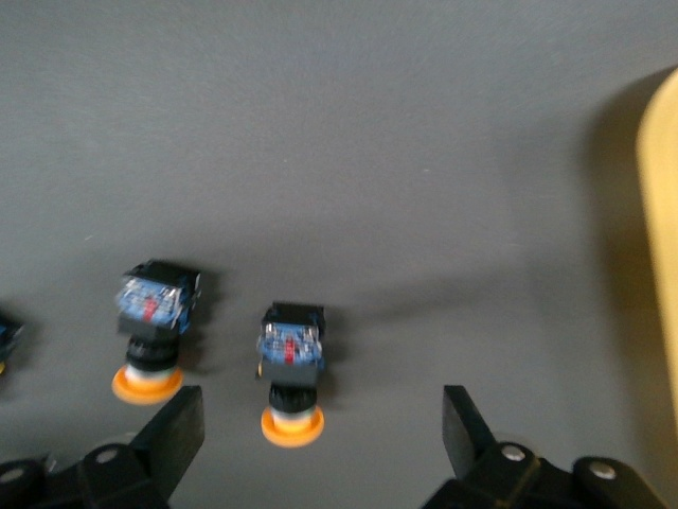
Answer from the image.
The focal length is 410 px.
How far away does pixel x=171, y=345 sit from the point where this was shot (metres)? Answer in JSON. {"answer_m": 0.243}
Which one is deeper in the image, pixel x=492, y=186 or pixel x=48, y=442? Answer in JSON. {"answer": "pixel x=48, y=442"}
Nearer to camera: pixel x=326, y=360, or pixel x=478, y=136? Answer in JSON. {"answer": "pixel x=478, y=136"}
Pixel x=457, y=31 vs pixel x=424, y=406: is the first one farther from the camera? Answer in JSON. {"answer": false}
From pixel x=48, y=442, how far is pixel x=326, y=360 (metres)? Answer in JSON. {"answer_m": 0.224}
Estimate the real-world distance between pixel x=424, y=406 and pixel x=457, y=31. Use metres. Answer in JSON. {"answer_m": 0.222}
